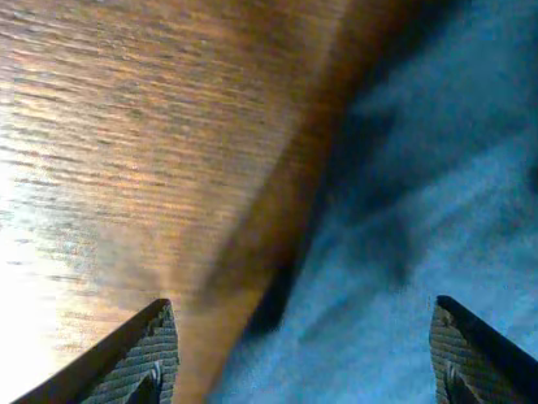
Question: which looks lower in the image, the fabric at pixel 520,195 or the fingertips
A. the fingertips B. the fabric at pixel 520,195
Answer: A

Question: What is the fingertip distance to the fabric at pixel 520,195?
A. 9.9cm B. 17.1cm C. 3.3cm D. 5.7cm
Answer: D

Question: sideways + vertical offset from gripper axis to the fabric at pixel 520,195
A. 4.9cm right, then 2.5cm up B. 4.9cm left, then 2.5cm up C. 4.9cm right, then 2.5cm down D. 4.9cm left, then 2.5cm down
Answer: A

